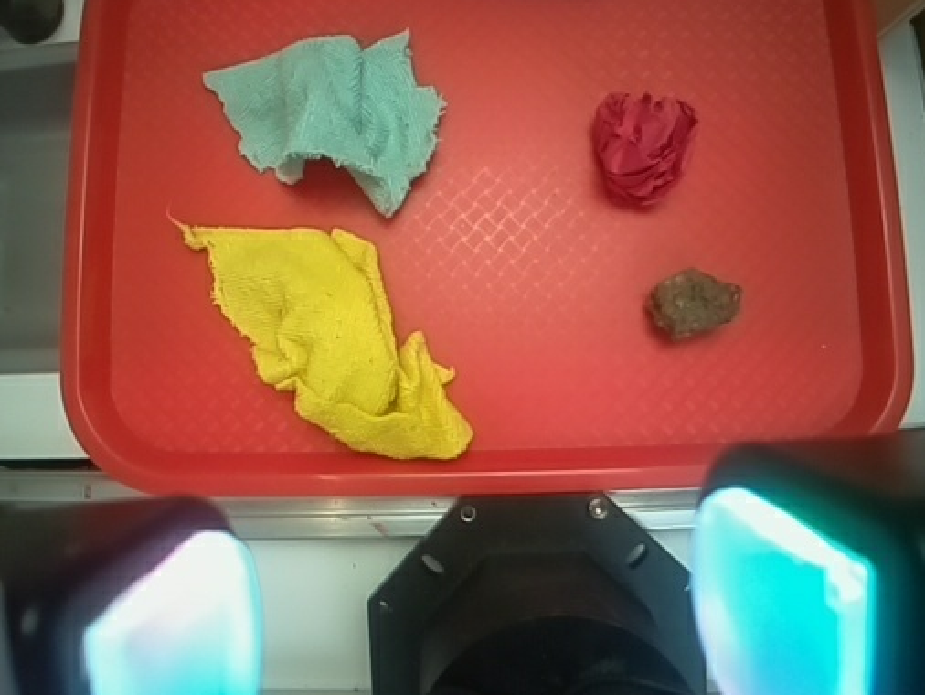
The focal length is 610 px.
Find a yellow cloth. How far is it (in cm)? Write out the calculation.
Location: (302, 293)
Endpoints: (261, 377), (386, 298)
Size in pixels = √((386 − 261)² + (377 − 298)²) = 148 px
Actual size ≈ 6.4 cm
Distance = focal length × actual size / size in pixels = 610 × 6.4 / 148 = 26.4 cm
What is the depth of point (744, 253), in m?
0.295
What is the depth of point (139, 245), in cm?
29.4
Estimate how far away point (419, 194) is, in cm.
29.7
